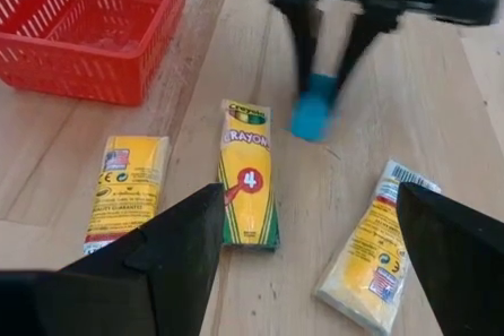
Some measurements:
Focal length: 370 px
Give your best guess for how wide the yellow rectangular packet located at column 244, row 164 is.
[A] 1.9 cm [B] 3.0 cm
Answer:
B
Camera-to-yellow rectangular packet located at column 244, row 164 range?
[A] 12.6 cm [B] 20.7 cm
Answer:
B
